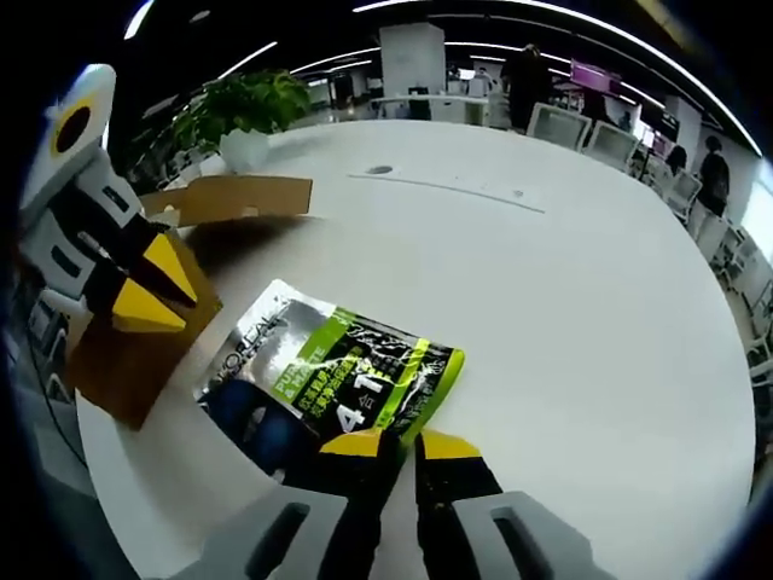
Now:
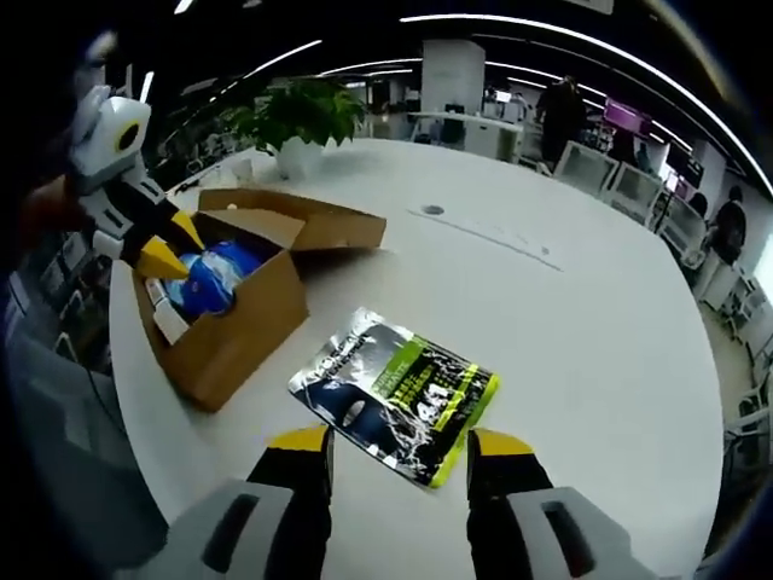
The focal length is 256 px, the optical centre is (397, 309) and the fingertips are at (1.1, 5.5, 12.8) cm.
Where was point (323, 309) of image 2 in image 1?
[237, 296]
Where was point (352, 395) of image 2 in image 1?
[253, 400]
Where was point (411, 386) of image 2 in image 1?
[327, 381]
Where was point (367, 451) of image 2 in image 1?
[272, 475]
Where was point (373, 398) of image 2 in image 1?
[277, 402]
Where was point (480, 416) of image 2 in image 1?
[436, 409]
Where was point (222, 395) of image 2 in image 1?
[140, 412]
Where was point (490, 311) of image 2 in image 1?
[448, 264]
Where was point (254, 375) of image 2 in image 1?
[168, 383]
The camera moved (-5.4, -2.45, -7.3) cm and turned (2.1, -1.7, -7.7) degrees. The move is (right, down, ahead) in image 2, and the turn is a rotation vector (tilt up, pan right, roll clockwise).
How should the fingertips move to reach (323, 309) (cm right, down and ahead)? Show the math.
Same point in image 1: (237, 296)
Lens distortion: too large to triangulate
Depth by eye ~ 28.0 cm
Right of the camera ~ -8.4 cm
Down from the camera ~ 0.0 cm
From the fingertips = (right, down, depth) - fingertips = (-8.4, 0.0, 28.0) - (1.1, 5.5, 12.8) = (-9.5, -5.5, 15.2) cm
Between the fingers? no
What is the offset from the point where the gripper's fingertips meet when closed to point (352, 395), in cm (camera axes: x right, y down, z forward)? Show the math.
Same point in image 1: (253, 400)
Lens distortion: too large to triangulate
Depth by eye ~ 20.8 cm
Right of the camera ~ -3.9 cm
Down from the camera ~ 7.4 cm
From the fingertips = (right, down, depth) - fingertips = (-3.9, 7.4, 20.8) - (1.1, 5.5, 12.8) = (-5.0, 1.9, 8.0) cm
Between the fingers? no
